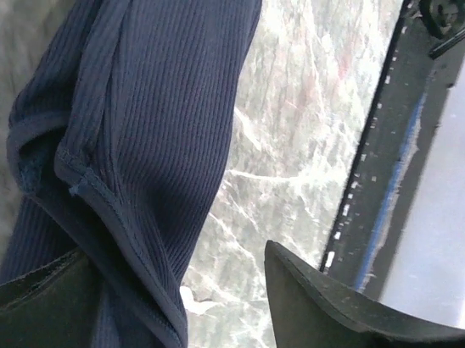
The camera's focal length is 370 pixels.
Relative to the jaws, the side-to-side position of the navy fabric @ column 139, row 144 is 1.7 centimeters left.
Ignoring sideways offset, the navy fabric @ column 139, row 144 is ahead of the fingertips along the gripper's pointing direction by 2.3 centimeters.
